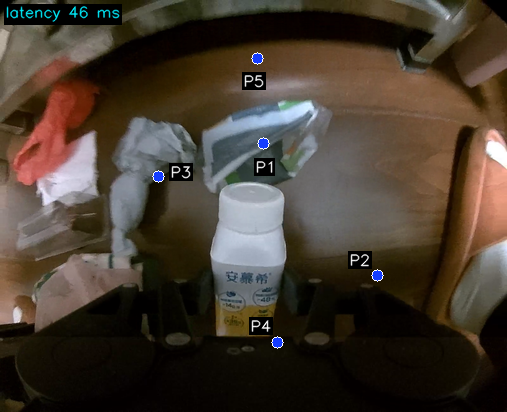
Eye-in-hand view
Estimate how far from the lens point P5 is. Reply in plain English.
Maybe 209 mm.
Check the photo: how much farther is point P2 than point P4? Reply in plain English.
Just about 154 mm.
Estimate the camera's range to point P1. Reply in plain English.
Looks like 200 mm.
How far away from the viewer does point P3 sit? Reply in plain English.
I'd estimate 203 mm.
